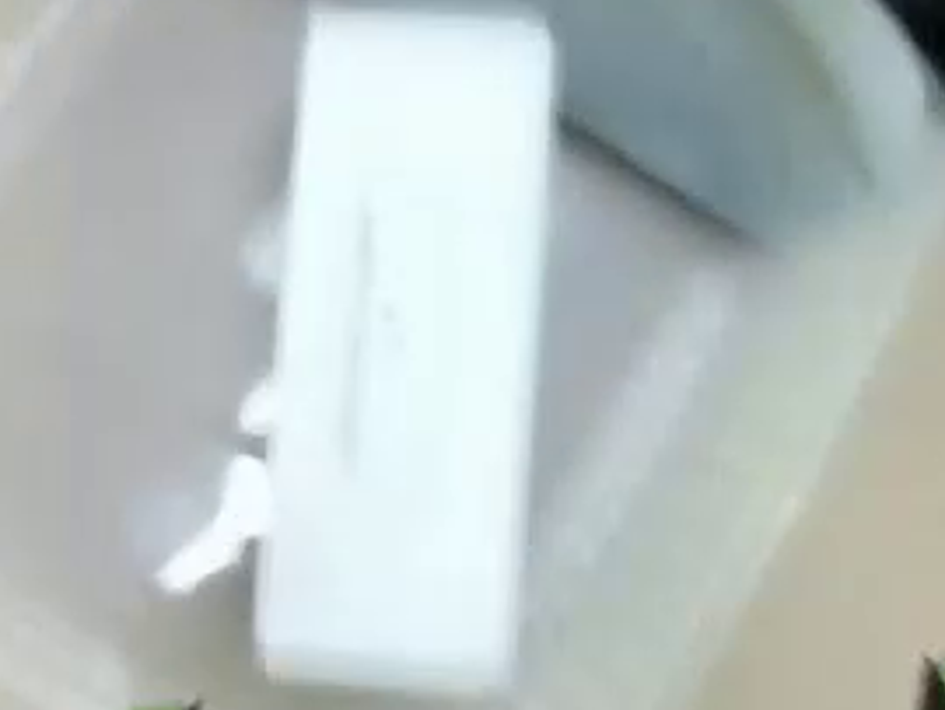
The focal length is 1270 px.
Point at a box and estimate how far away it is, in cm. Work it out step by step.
Location: (404, 344)
Edge pixels: (331, 689), (391, 2)
Apparent span = sqrt((391 - 331)^2 + (689 - 2)^2) = 690 px
Actual span: about 13.3 cm
Distance = focal length * actual span / apparent span = 1270 * 13.3 / 690 = 24.5 cm
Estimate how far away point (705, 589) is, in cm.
24.4
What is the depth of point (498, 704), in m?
0.301
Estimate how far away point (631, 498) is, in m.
0.307
